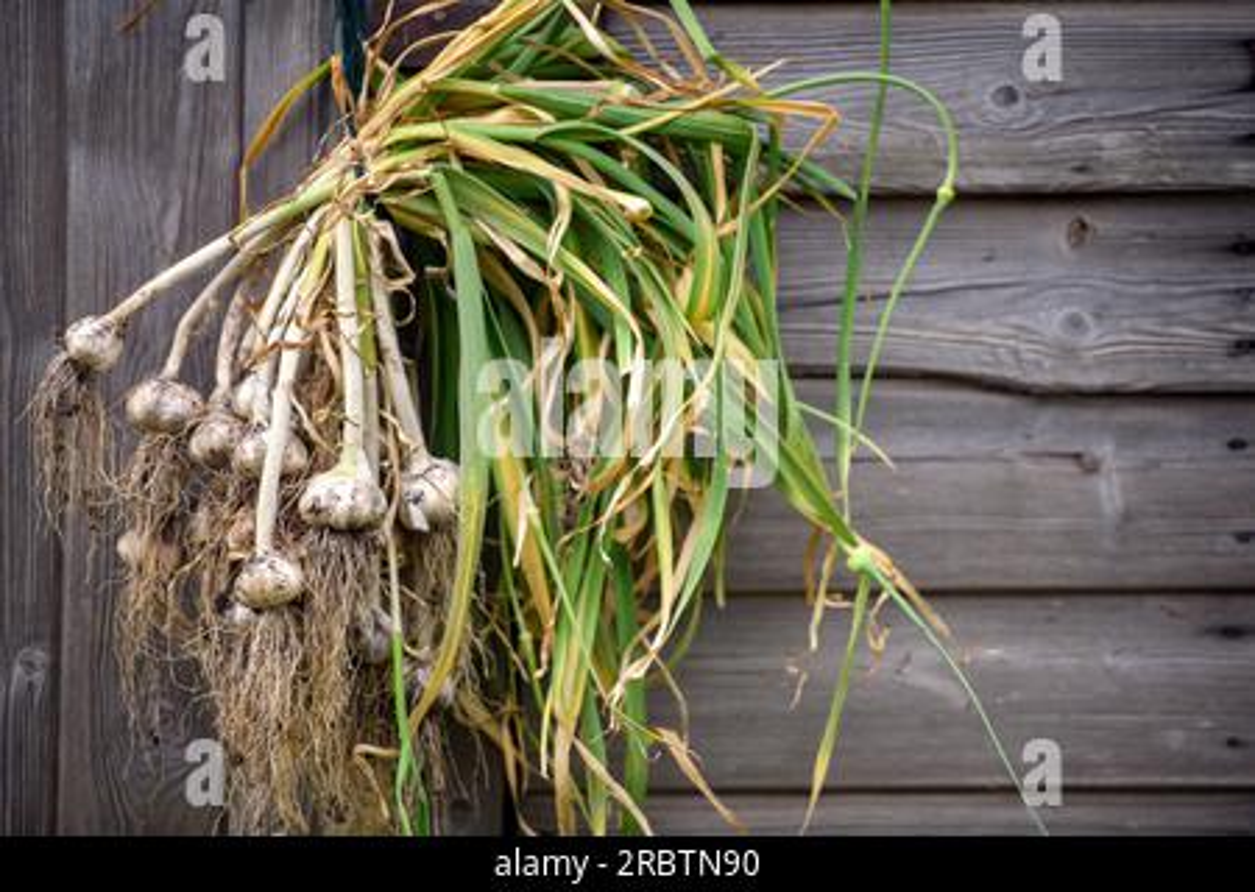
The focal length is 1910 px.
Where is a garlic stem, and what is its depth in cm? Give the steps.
Position in the image: (283, 408)
Opposite edges: (257, 553), (322, 243)
Apparent span = sqrt((322 - 257)^2 + (553 - 243)^2) = 317 px
Actual span: about 18.5 cm
Distance from the camera = focal length * actual span / apparent span = 1910 * 18.5 / 317 = 111.5 cm
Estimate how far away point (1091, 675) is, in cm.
134.7
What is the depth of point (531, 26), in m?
1.23
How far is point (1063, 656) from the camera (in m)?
1.35
